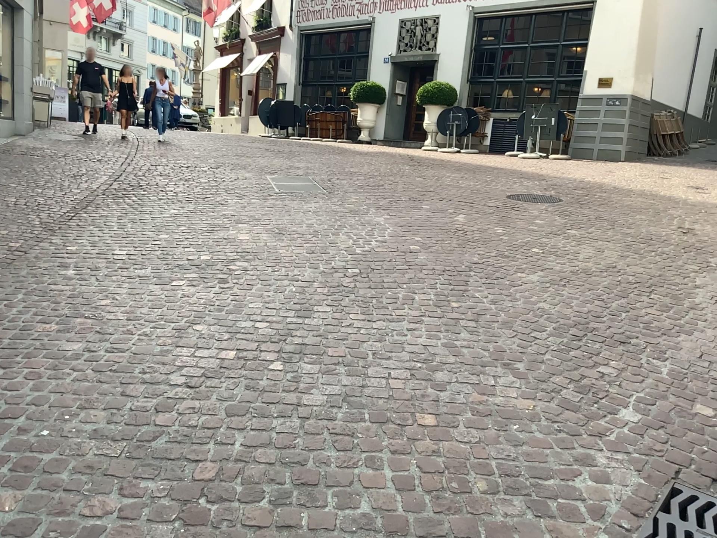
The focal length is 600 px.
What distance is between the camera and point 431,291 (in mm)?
4348

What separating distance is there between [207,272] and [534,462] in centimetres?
286

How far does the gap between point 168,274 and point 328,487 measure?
2.65 metres

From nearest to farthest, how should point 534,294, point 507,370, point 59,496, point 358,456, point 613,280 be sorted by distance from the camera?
point 59,496
point 358,456
point 507,370
point 534,294
point 613,280

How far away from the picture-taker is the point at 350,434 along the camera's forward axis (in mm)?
2422

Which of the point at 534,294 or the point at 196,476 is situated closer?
the point at 196,476

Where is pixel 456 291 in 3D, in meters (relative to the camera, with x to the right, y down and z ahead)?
(0.76, 0.16, 4.38)

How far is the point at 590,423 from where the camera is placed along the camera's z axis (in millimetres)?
2621

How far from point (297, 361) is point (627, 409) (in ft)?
5.21

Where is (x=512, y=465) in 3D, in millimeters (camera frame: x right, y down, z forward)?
(610, 747, 2281)

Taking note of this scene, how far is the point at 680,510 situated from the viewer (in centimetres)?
213

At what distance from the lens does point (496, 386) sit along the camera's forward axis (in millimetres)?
2904

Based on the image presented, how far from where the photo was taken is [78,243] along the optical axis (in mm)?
4992

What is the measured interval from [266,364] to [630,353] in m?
2.03

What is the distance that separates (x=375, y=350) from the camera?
3.25 metres

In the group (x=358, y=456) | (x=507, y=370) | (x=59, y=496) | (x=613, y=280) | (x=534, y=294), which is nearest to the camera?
(x=59, y=496)

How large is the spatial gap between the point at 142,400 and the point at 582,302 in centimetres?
300

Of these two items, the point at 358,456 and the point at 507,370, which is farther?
the point at 507,370

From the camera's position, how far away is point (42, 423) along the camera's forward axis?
93.7 inches

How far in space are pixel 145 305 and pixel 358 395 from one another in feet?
5.44

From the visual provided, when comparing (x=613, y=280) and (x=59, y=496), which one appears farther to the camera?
(x=613, y=280)

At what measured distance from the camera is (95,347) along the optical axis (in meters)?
3.09

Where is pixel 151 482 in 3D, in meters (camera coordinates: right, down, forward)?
(-0.69, 0.73, 2.06)
